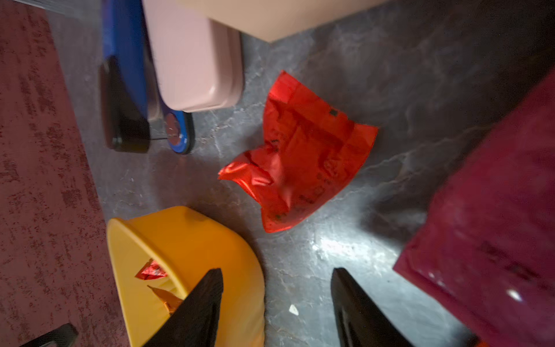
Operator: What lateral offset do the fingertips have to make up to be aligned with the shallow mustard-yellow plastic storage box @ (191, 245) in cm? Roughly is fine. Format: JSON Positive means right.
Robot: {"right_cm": -6}
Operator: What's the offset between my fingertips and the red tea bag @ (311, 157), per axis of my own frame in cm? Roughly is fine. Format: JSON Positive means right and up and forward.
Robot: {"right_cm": 2, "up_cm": 5, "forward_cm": 2}
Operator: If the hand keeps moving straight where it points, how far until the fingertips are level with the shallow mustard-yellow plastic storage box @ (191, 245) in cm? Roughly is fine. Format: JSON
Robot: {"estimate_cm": 4}
